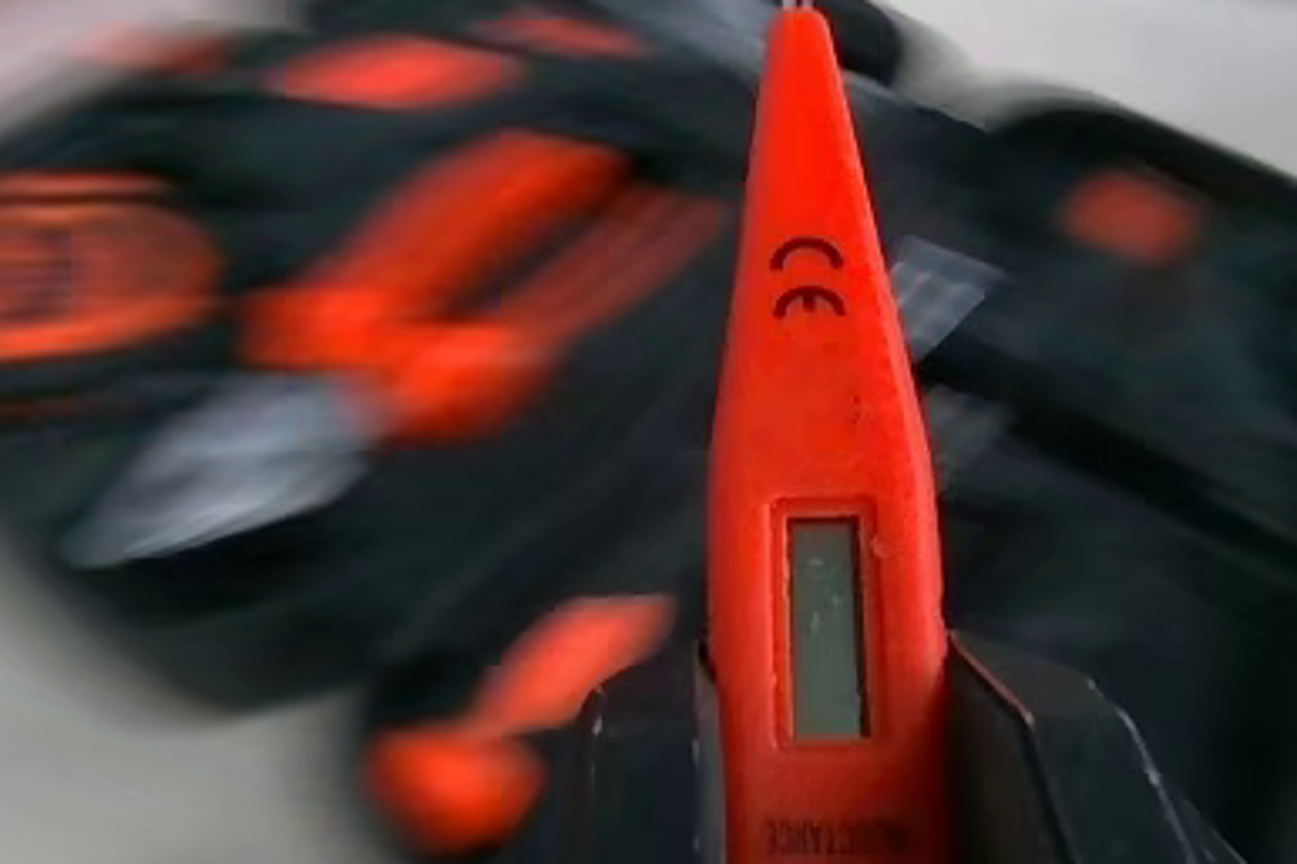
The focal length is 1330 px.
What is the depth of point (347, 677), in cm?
19.3
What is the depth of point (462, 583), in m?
0.203
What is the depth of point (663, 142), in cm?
27.9
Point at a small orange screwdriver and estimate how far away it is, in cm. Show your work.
Position in the image: (821, 576)
Endpoints: (711, 608), (940, 600)
Size in the image = √((940 − 711)² + (608 − 600)²) = 229 px
True size ≈ 1.6 cm
Distance from the camera = focal length × true size / size in the image = 1330 × 1.6 / 229 = 9.3 cm
